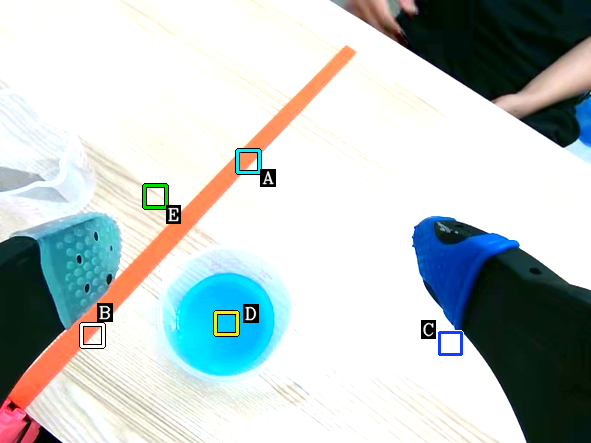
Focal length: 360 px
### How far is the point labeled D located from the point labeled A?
Best guess: 7.1 in.

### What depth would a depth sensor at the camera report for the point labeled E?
I'd say 14.4 in.

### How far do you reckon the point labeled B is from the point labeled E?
Looks like 5.5 in.

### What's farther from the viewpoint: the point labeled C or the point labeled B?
I think the point labeled C.

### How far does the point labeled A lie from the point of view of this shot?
Looks like 15.8 in.

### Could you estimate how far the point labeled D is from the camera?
I'd say 12.2 in.

